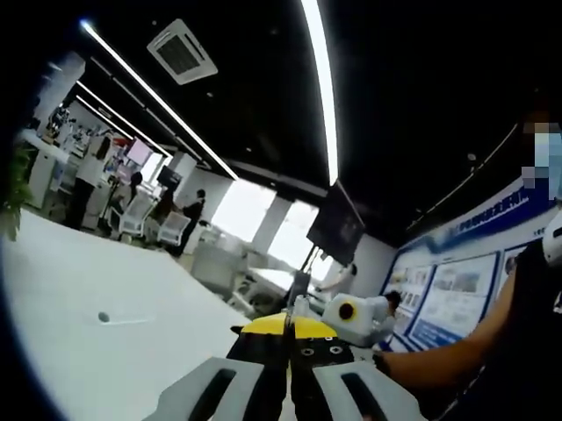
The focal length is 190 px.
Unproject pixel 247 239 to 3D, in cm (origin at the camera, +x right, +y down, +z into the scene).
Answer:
(-120.1, 26.3, 507.5)

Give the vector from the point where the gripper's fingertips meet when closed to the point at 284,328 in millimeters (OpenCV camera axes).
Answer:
(-1, 2, -36)

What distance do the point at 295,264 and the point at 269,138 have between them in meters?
3.073

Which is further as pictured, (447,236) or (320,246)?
(447,236)

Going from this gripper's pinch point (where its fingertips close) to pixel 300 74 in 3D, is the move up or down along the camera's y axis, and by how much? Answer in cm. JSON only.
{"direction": "up", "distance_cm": 181.5}

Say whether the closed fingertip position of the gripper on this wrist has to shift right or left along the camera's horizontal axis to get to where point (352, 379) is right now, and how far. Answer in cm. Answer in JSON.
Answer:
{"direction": "right", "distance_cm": 2.5}

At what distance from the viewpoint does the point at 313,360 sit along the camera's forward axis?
0.204 ft

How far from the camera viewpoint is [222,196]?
5414mm

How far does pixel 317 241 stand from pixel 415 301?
224.1 centimetres

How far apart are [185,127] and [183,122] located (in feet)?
0.592

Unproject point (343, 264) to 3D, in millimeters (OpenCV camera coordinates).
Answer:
(378, 248, 1273)

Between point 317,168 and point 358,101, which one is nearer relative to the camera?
point 358,101

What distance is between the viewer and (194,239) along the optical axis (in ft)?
13.741

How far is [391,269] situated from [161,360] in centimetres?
479.2

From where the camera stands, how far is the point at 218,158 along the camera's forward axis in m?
4.380

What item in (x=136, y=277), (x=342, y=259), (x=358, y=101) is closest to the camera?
(x=136, y=277)

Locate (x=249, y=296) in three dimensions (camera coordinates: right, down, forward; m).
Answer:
(-0.516, 0.855, 2.221)

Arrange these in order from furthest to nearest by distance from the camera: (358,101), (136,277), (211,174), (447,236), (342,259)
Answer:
(211,174), (447,236), (358,101), (342,259), (136,277)

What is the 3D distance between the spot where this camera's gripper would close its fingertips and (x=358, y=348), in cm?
17.2

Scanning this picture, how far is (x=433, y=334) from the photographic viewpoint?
1268mm

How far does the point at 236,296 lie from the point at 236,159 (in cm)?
410.1

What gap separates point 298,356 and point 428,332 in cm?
225.6

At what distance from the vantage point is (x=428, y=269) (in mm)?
2172

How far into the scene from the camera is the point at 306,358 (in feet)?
0.212

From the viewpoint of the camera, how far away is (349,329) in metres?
0.210

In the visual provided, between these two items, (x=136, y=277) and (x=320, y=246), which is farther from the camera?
(x=320, y=246)

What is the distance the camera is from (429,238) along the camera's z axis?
260.6cm
